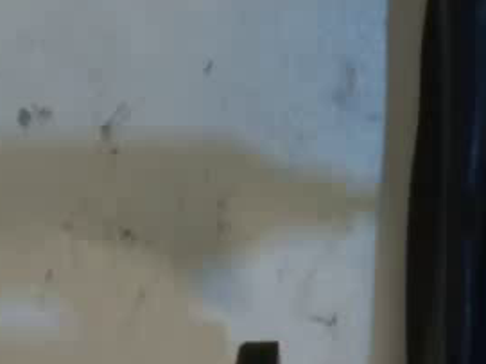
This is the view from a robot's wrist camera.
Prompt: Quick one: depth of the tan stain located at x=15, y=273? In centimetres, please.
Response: About 22.5 centimeters.

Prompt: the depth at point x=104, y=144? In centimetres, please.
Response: About 22.4 centimeters.

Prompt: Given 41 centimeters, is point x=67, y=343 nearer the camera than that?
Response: Yep.

